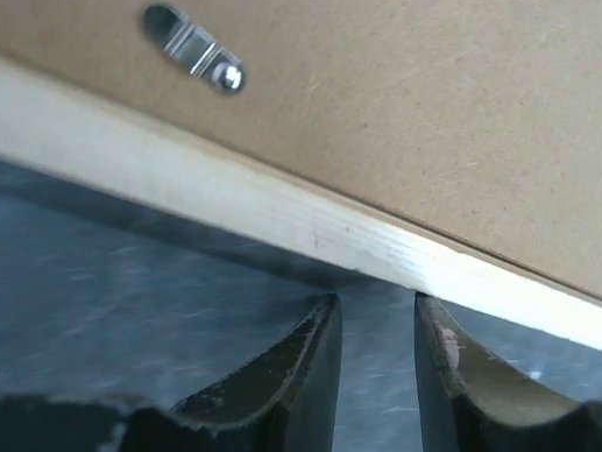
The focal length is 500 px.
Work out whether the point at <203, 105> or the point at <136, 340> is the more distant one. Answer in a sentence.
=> Of the point at <203, 105> and the point at <136, 340>, the one sitting further away is the point at <136, 340>.
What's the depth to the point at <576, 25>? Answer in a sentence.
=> The point at <576, 25> has a depth from the camera of 13.1 cm.
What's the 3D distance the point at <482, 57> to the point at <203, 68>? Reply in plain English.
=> Straight-line distance, the point at <482, 57> to the point at <203, 68>: 7.1 cm.
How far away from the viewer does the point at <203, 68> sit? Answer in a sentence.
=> The camera sees the point at <203, 68> at a depth of 11.2 cm.
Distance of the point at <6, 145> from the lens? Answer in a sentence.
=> From the lens, the point at <6, 145> is about 11.1 cm away.
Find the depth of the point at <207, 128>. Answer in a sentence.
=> The camera is separated from the point at <207, 128> by 11.8 cm.
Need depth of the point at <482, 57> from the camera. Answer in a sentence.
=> The point at <482, 57> appears at a camera distance of 12.8 cm.
